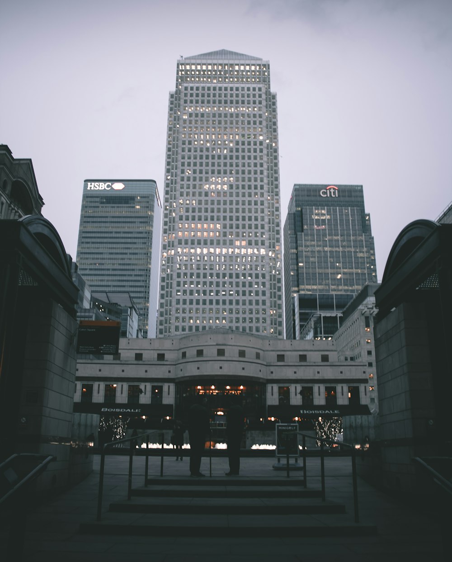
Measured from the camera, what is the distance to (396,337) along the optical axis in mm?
14602

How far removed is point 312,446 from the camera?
4784 centimetres

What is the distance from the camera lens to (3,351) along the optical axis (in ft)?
37.1

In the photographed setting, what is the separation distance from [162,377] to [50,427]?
5988cm

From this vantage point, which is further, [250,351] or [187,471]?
[250,351]

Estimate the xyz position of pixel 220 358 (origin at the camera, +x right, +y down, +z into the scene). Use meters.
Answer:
(-0.76, 11.27, 69.50)

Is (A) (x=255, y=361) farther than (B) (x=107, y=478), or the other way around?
(A) (x=255, y=361)

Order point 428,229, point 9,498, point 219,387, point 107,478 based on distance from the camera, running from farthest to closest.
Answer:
point 219,387 > point 107,478 > point 428,229 > point 9,498

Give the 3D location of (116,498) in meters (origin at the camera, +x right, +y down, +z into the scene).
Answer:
(-2.88, 5.74, 12.58)

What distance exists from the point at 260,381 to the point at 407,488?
59.0 meters

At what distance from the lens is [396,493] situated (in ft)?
45.0

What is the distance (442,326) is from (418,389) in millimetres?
1967

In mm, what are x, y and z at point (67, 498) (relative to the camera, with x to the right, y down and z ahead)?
(-4446, 6102, 13383)

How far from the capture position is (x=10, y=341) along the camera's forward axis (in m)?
11.5

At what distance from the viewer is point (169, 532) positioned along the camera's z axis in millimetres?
8977

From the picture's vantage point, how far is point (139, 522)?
934cm

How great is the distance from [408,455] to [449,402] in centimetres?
184

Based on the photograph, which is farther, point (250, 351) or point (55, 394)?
point (250, 351)

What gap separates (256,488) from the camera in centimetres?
1241

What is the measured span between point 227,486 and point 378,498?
448cm

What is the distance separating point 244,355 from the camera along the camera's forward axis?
233 ft

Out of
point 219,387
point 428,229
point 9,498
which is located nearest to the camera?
point 9,498

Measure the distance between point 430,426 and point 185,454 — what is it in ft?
83.5
